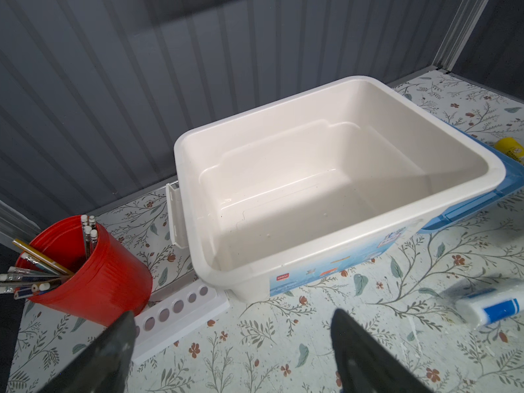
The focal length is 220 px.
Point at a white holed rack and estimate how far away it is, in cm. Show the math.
Pixel: (180, 313)
Edge pixels: (162, 300), (184, 336)
Size in pixels = √((184 - 162)² + (336 - 300)²) = 42 px
Physical size ≈ 6.1 cm
Depth = focal length · physical size / size in pixels = 220 · 6.1 / 42 = 32.0 cm
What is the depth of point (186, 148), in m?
0.34
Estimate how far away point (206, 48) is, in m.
0.41
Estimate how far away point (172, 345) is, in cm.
32.9
